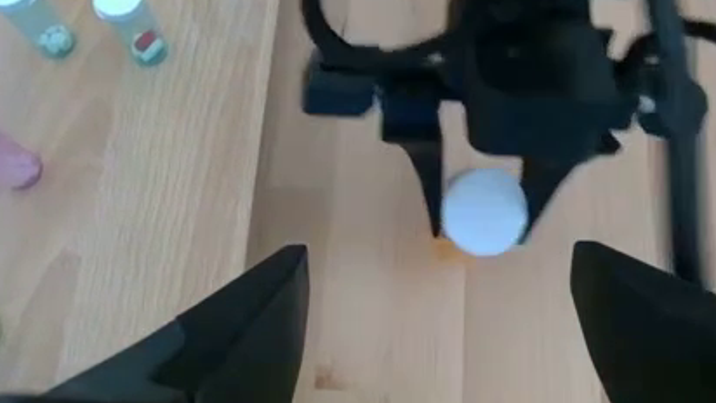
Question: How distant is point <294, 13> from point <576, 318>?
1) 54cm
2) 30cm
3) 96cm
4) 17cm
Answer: 2

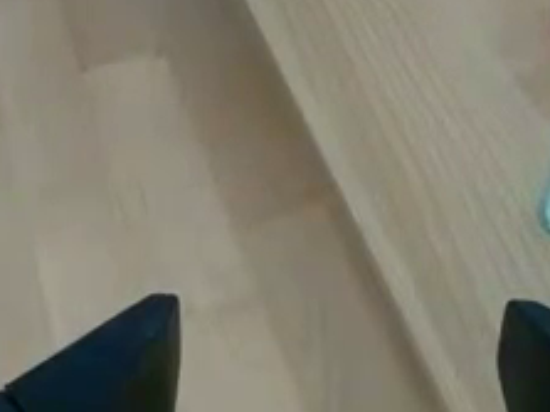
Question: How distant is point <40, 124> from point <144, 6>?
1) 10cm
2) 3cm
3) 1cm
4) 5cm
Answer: 1

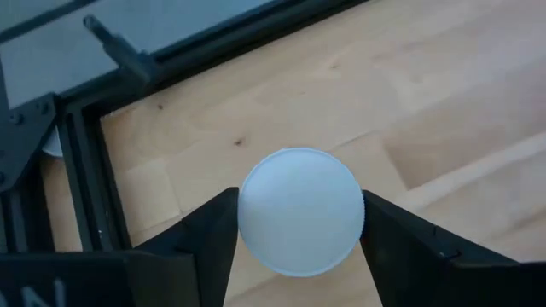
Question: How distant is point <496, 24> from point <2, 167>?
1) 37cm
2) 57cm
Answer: 1

